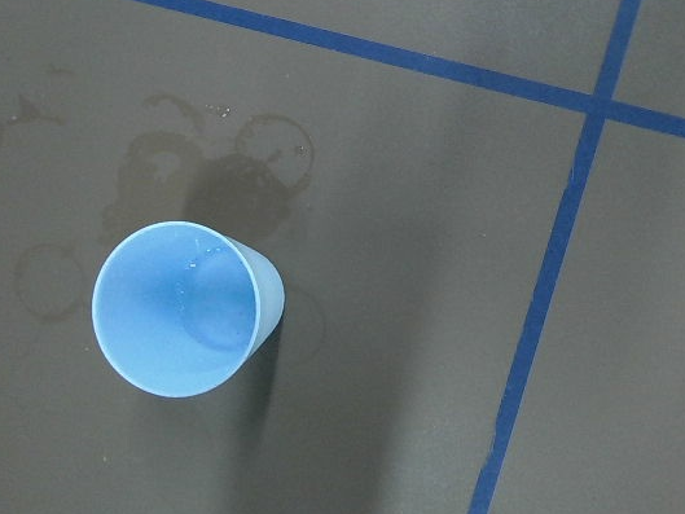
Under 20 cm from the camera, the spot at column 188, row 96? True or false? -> false
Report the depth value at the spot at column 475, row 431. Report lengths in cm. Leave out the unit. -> 32.3
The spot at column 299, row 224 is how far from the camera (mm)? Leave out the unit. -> 337
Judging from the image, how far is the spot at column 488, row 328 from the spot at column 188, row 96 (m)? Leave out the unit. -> 0.215
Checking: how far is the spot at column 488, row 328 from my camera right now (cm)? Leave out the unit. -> 32.2
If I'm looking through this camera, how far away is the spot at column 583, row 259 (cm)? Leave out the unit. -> 31.4
